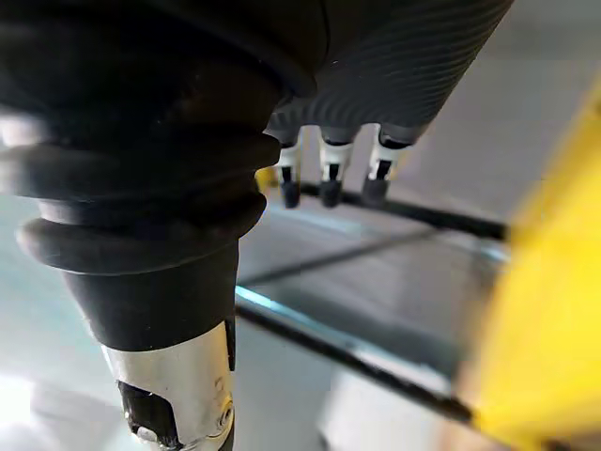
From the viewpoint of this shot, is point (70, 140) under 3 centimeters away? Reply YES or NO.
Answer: NO
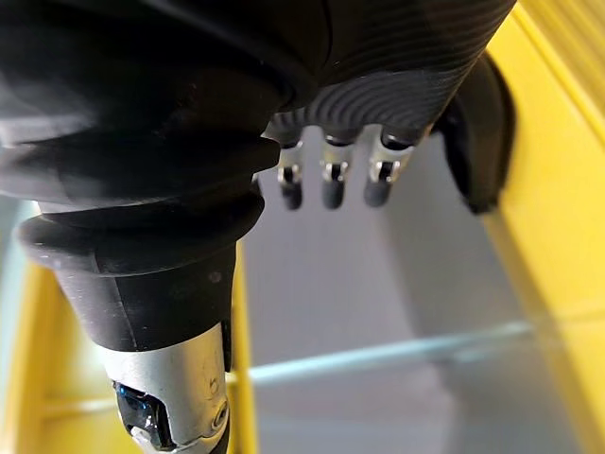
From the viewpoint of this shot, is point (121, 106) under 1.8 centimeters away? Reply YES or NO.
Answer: NO
